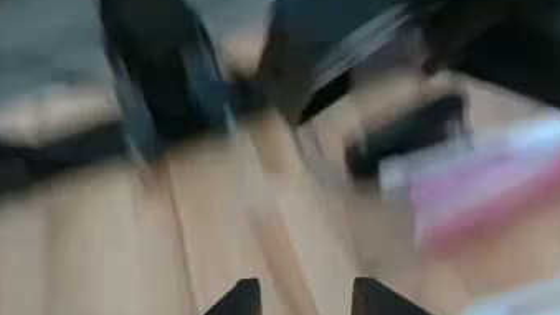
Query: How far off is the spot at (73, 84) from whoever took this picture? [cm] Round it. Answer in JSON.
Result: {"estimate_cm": 71}
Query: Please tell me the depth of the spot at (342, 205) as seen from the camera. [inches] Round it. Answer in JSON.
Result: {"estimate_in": 19}
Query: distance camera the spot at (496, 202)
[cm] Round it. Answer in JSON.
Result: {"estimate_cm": 44}
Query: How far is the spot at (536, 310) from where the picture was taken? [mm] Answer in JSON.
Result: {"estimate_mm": 333}
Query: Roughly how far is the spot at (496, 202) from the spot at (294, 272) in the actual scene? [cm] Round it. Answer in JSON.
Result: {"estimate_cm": 17}
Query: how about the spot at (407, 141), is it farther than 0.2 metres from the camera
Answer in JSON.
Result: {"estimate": true}
